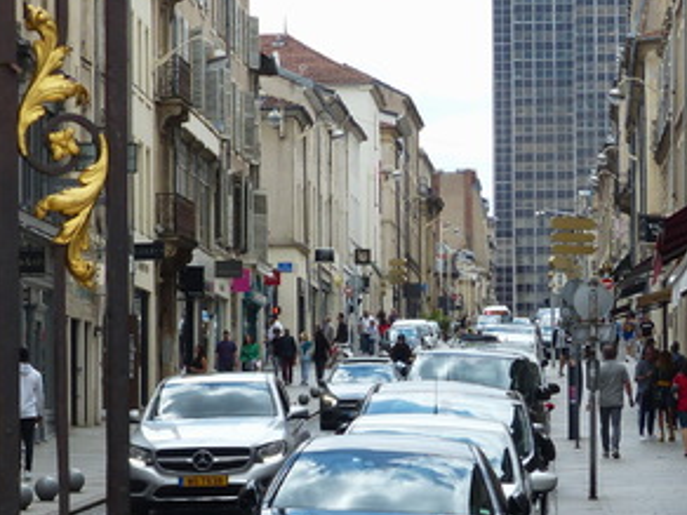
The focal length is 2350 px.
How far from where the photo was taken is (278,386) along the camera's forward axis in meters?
31.9

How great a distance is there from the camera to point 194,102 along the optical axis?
232 ft

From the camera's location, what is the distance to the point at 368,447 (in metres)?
17.1

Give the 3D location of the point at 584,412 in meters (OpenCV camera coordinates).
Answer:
(6.53, 4.21, 63.89)

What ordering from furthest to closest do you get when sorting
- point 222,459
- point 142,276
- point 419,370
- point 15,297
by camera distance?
point 142,276 > point 419,370 > point 222,459 > point 15,297

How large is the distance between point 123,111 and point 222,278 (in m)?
66.5

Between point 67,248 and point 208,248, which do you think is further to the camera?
point 208,248

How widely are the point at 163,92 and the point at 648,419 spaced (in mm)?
22849

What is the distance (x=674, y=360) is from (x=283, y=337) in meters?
21.6

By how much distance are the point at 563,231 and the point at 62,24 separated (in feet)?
92.5

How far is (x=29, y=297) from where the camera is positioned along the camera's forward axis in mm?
46536

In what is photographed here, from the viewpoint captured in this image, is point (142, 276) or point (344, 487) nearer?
point (344, 487)

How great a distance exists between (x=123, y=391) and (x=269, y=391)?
80.5 ft

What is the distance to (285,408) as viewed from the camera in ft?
101

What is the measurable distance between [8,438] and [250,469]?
21375 millimetres

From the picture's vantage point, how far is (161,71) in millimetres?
66386

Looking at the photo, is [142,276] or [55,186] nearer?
[55,186]

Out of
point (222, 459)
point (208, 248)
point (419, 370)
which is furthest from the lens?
point (208, 248)

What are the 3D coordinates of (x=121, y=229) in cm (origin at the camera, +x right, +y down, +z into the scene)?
(-60, -8, 634)

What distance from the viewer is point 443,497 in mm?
16098

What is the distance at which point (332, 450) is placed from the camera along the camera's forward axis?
17.1 m

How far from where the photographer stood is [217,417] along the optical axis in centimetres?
2960

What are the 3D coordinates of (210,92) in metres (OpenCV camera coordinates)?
(-4.26, -5.28, 75.19)
